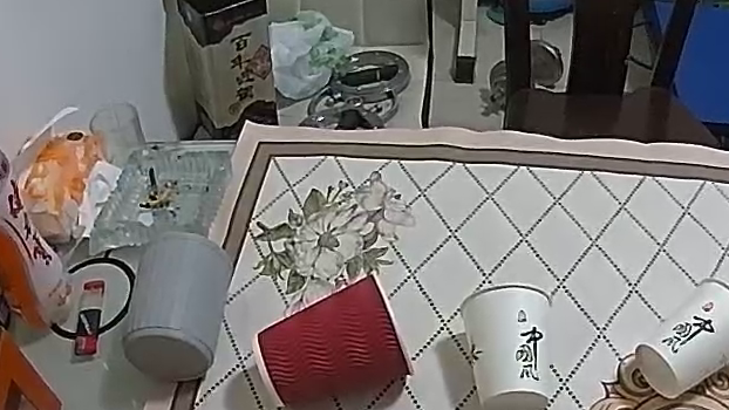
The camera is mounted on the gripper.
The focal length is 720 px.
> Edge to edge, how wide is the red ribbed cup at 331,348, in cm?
Maybe 7.3 cm.
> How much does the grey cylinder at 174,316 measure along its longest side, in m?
0.125 m.
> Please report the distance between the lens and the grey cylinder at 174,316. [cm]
It's about 55.4 cm away.
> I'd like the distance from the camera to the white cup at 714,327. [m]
The white cup at 714,327 sits about 0.538 m away.
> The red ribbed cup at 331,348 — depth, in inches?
It's 21.0 in away.
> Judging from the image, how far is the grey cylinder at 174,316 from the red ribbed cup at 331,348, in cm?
About 13.3 cm apart.
